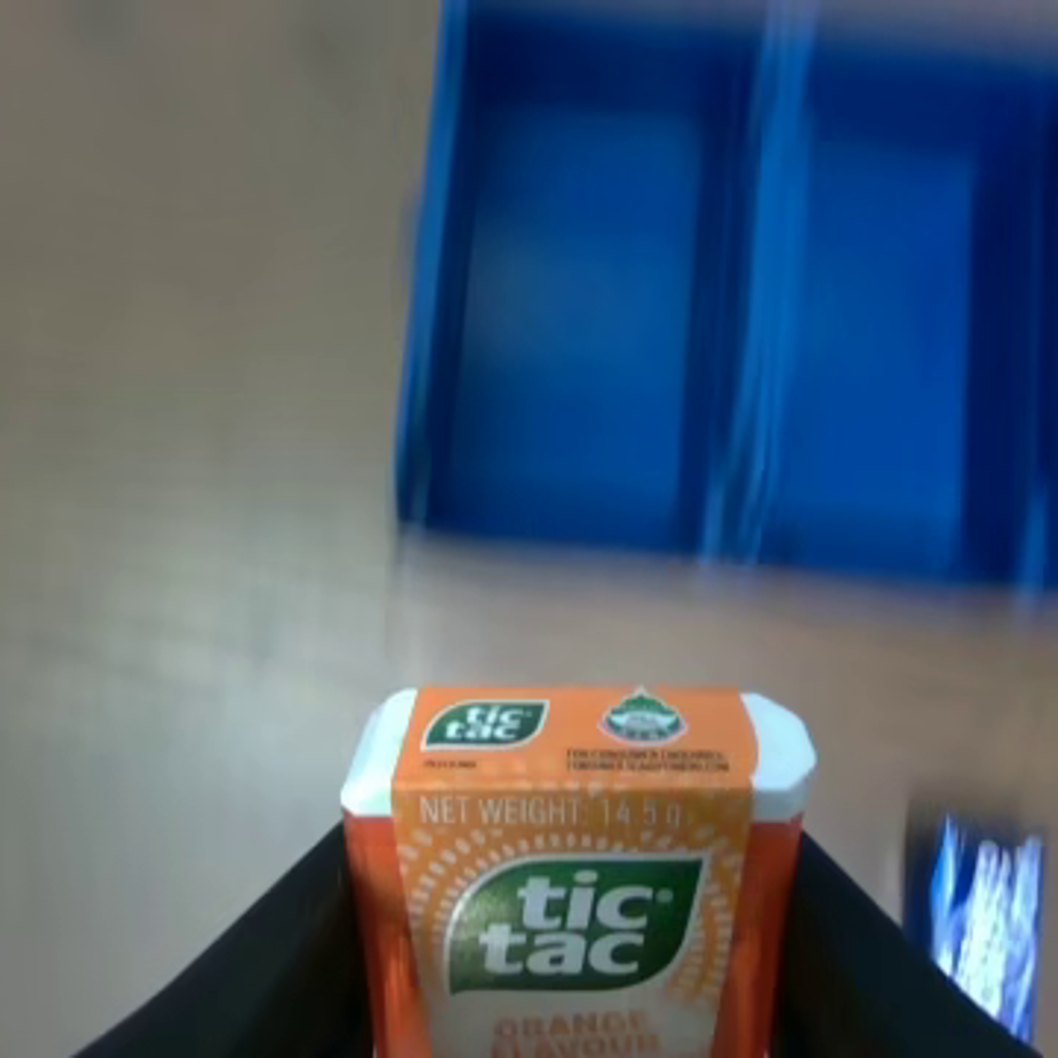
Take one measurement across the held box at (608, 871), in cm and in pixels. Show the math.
Physical size ~ 3.3 cm
Edges: (357, 871), (794, 871)
Size in pixels = 794 - 357 = 437 px
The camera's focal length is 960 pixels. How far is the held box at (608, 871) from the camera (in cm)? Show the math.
Distance = focal length * physical size / size in pixels = 960 * 3.3 / 437 = 7.2 cm
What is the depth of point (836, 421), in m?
0.331
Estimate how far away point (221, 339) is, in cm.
32.7
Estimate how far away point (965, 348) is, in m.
0.336
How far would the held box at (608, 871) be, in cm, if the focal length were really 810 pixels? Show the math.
Distance = focal length * physical size / size in pixels = 810 * 3.3 / 437 = 6.1 cm
